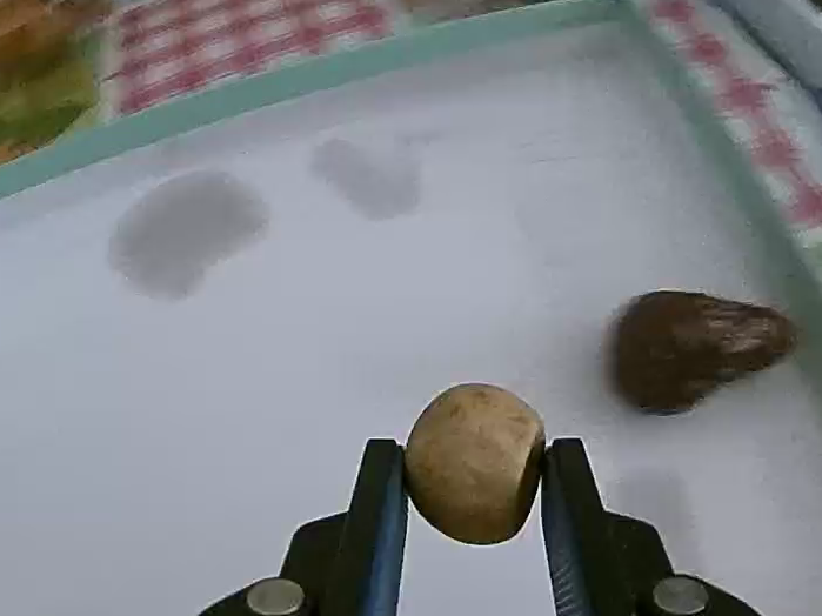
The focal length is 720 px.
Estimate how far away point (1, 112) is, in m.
0.283
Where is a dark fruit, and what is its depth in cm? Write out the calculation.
Location: (681, 347)
Edge pixels: (703, 294), (703, 397)
Size in pixels = 397 - 294 = 103 px
Actual size ≈ 2.8 cm
Distance from the camera = focal length × actual size / size in pixels = 720 × 2.8 / 103 = 19.6 cm
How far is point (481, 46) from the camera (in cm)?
25.0
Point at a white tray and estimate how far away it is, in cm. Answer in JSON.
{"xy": [152, 336], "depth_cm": 21.7}
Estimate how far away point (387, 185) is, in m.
0.242
